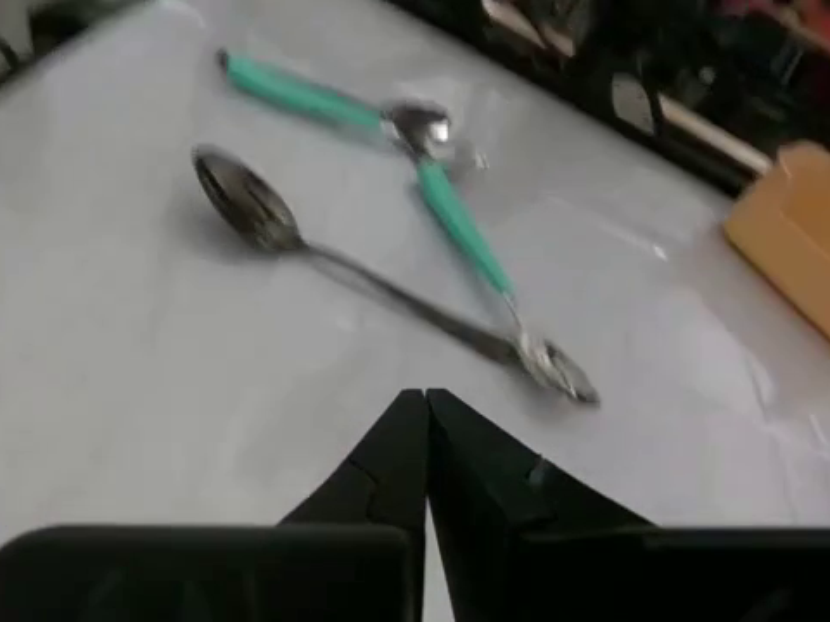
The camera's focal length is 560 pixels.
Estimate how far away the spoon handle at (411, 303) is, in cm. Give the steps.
Real size ≈ 13.4 cm
Edges: (306, 248), (515, 359)
Size in pixels = √((515 - 306)² + (359 - 248)²) = 237 px
Distance from the camera = focal length · real size / size in pixels = 560 · 13.4 / 237 = 31.7 cm
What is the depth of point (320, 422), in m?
0.25
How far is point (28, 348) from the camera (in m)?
0.22
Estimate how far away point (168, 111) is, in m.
0.33
